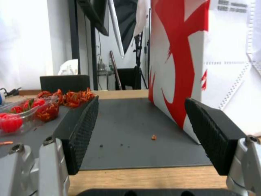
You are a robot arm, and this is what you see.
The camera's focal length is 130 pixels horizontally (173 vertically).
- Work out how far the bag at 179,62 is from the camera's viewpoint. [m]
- 0.248m
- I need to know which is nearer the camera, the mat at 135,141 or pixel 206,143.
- pixel 206,143
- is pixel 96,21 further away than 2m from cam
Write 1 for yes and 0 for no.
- 0
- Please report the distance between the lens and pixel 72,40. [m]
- 0.889m
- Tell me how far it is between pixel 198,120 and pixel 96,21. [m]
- 1.183m
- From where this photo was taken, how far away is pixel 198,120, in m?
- 0.114m
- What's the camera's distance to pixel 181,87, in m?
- 0.249m
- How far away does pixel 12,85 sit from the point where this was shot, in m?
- 0.781m
